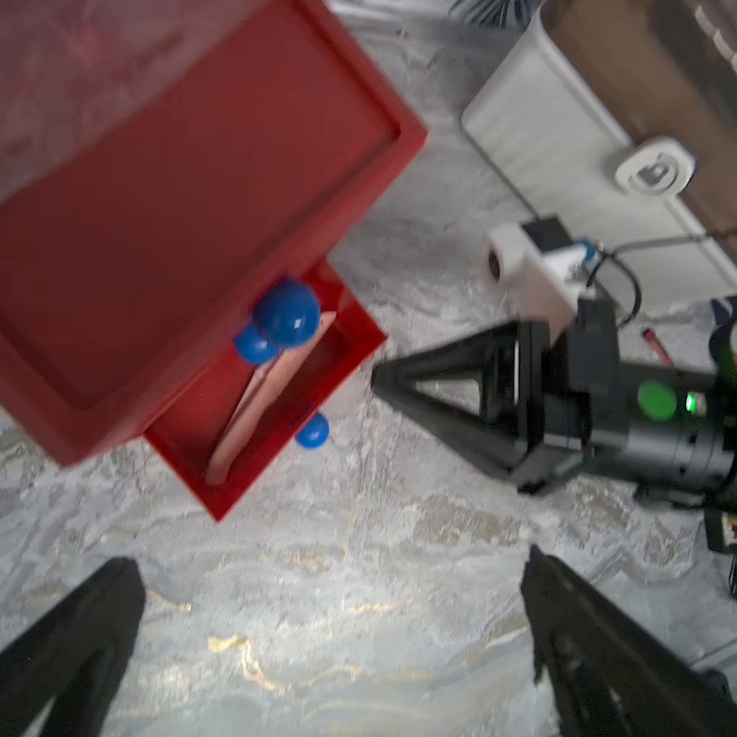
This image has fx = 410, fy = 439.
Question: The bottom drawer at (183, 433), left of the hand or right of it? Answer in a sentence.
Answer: The lateral correction needed for the bottom drawer is to the left.

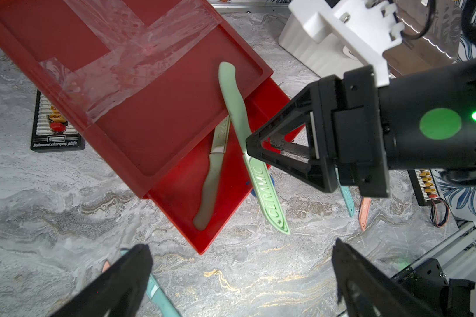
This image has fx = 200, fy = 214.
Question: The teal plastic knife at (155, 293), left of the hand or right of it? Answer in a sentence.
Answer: The lateral correction needed for the teal plastic knife at (155, 293) is to the left.

